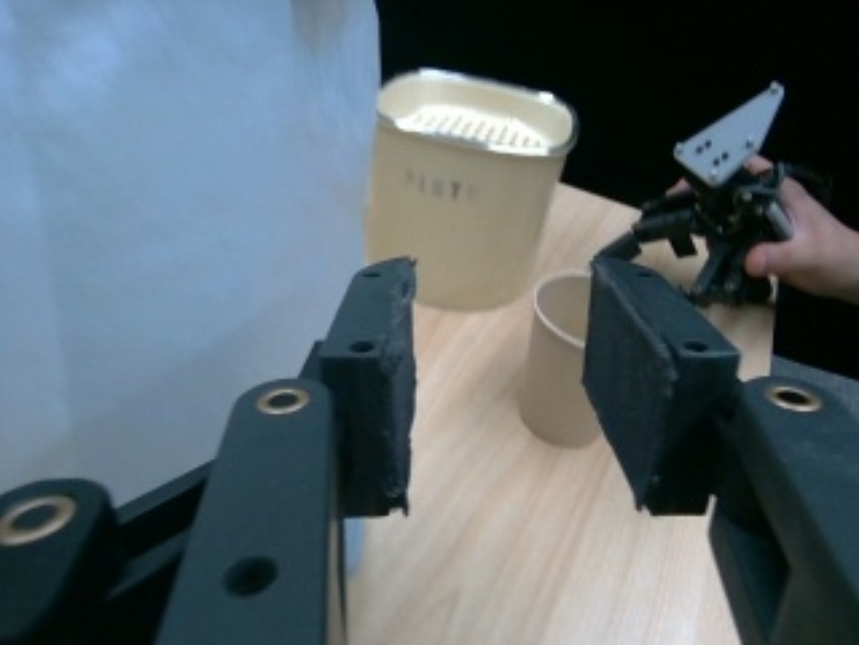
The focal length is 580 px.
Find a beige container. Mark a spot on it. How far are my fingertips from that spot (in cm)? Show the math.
Where the fingertips would meet: pixel (514, 356), depth ≈ 11.2 cm
Beige container: pixel (492, 165), depth ≈ 35.4 cm
Forward = object depth − fingertip depth = 35.4 − 11.2 = 24.2 cm
Right of the fingertips ≈ 1.0 cm
Down from the fingertips ≈ -10.1 cm
Distance = √(forward² + right² + down²) = √(24.2² + 1.0² + (-10.1)²) = 26.2 cm
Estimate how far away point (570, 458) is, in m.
0.340
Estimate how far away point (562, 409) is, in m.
0.324
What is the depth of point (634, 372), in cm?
9.2
